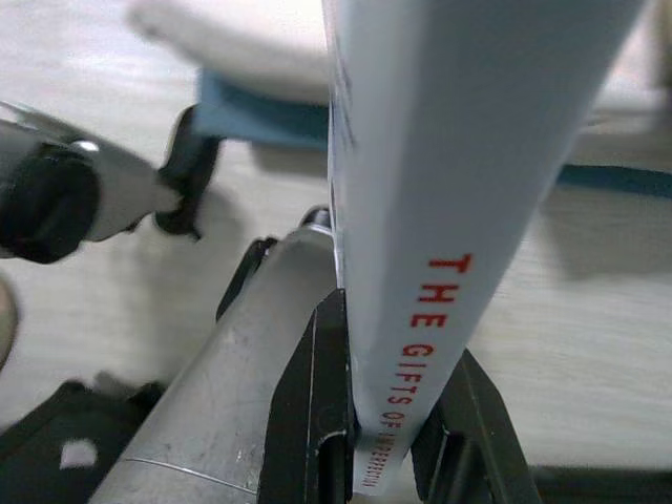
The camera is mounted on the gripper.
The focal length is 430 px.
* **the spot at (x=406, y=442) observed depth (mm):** 77
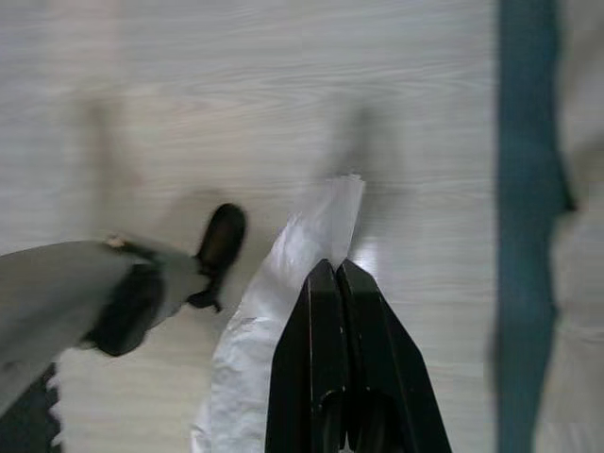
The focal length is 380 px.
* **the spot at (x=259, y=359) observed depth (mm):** 132
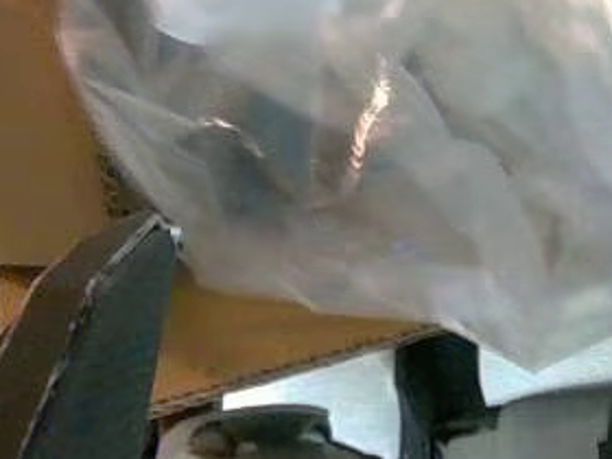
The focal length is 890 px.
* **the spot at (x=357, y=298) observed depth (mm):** 256
